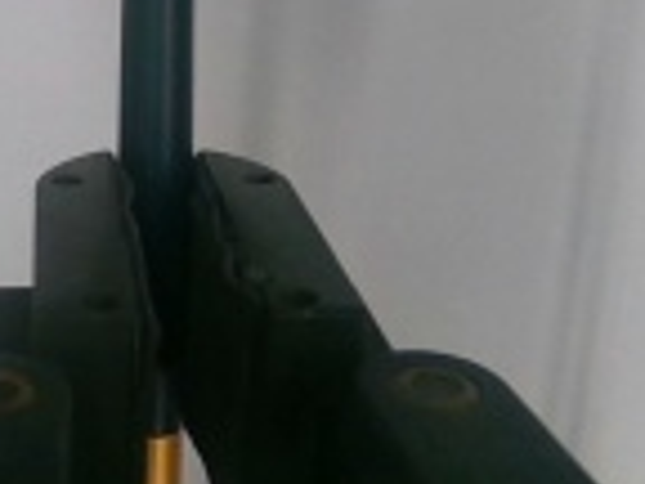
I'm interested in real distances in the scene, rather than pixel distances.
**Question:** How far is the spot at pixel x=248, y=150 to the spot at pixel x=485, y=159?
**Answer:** 5.3 centimeters.

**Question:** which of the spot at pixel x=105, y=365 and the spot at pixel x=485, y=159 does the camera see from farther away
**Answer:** The spot at pixel x=485, y=159.

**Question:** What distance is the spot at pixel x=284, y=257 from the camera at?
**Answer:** 8.1 centimeters.

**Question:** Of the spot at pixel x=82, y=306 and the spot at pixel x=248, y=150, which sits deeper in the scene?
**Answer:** The spot at pixel x=248, y=150.

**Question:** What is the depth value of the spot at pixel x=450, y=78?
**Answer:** 22.4 centimeters.

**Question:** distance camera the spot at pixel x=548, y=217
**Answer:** 23.7 centimeters.

